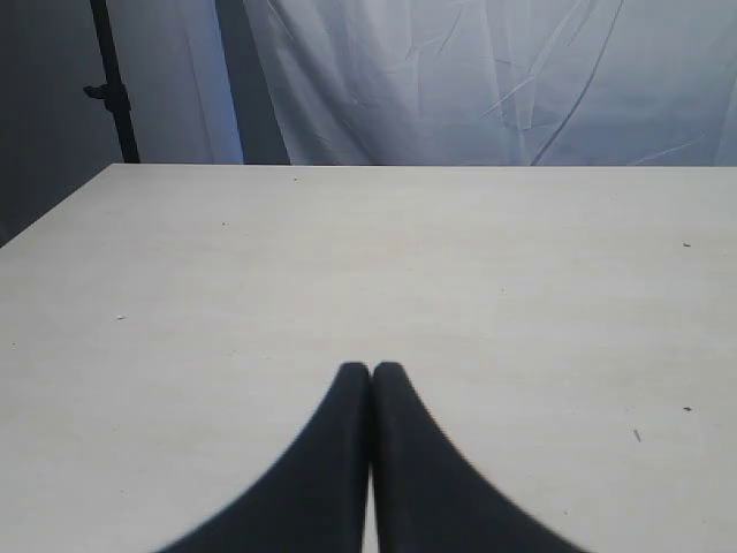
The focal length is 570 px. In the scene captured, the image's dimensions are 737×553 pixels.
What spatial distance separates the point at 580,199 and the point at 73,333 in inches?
18.86

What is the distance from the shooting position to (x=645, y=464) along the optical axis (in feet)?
1.017

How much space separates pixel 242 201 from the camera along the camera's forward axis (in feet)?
2.016

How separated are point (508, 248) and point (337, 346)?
193 millimetres

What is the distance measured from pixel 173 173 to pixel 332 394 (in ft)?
2.112

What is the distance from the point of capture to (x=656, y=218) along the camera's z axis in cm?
54.2

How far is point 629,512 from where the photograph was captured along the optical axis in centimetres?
28.7

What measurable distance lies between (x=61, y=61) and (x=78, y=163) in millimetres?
165

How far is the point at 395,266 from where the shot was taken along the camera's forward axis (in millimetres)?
490

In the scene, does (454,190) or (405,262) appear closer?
(405,262)

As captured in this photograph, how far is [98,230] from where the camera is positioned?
56.8 cm

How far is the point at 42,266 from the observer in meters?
0.514

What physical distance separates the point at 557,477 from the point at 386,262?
9.34 inches

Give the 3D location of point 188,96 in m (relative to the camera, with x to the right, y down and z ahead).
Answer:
(-0.275, -0.237, 0.877)

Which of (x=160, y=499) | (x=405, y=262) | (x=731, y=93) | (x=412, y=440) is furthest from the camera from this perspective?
(x=731, y=93)

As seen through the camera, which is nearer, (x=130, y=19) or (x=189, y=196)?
(x=189, y=196)

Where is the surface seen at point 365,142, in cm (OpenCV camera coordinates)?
(-0.2, -16.6, 86.7)

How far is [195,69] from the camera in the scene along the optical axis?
85.7 centimetres

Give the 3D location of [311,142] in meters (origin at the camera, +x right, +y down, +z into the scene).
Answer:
(-0.091, -0.177, 0.926)

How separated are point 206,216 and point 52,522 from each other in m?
0.341

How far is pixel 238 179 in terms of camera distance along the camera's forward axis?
2.188 feet

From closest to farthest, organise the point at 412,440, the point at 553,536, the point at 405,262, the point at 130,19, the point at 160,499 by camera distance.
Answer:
1. the point at 553,536
2. the point at 412,440
3. the point at 160,499
4. the point at 405,262
5. the point at 130,19

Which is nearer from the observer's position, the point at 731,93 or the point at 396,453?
the point at 396,453
